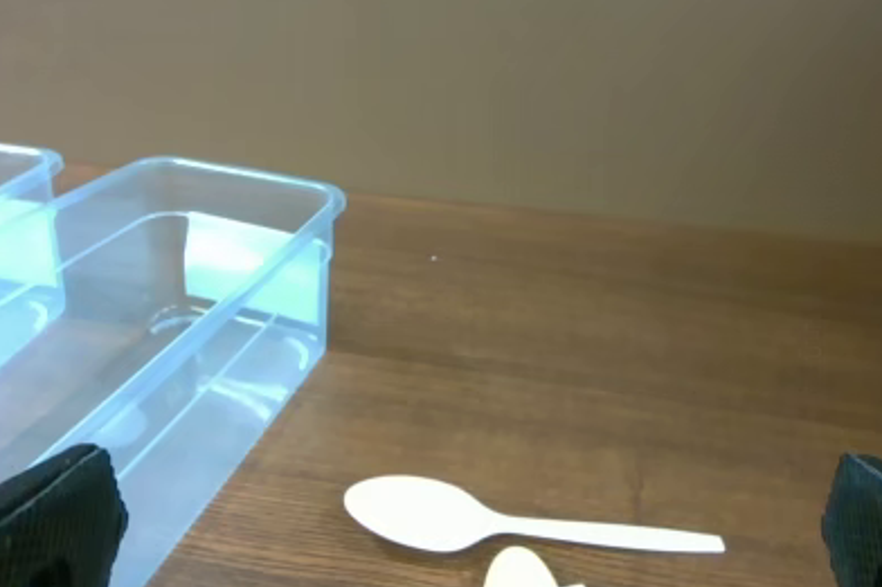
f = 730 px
[request] The translucent white handle at pixel [622, 536] closer than 10 centimetres to the fingertips?
[reply] No
[request] The white spoon at pixel [417, 511] closer than 40 centimetres to the fingertips?
[reply] Yes
